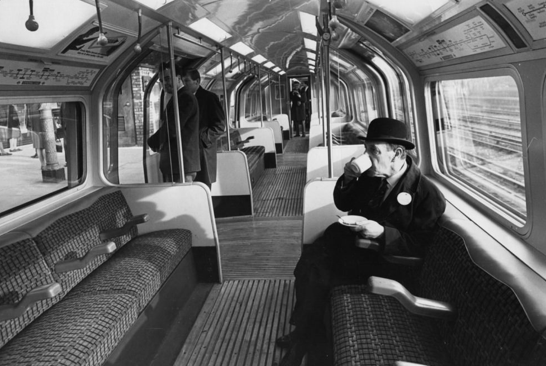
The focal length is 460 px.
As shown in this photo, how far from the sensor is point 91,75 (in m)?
3.52

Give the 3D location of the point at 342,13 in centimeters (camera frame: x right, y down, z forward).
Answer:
(55, -134, 364)

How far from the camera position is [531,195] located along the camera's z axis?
2080 millimetres

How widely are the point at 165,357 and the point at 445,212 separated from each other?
1.81 meters

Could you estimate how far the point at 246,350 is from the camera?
8.82 ft

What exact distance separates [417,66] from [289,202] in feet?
9.40

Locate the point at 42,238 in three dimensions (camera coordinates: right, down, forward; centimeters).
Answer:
(-130, 31, 261)

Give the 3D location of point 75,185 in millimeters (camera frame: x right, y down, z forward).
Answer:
(-1549, 22, 3618)

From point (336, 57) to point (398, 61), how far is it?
2629 mm

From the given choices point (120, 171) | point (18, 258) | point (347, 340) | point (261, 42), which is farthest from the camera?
point (261, 42)

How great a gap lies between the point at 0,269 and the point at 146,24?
2.04m

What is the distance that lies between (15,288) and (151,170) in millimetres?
1822

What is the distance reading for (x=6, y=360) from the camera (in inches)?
76.2

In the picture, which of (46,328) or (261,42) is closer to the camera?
(46,328)

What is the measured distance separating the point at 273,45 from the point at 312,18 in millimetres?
2548

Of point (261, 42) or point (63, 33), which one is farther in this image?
point (261, 42)

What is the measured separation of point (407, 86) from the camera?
165 inches

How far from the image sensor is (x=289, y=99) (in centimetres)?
1395

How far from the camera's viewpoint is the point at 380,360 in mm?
1826

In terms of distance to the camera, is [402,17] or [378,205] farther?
[402,17]

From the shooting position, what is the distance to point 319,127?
830 cm

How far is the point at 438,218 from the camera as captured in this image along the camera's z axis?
8.03 feet

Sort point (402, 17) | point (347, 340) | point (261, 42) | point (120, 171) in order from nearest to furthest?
point (347, 340), point (402, 17), point (120, 171), point (261, 42)
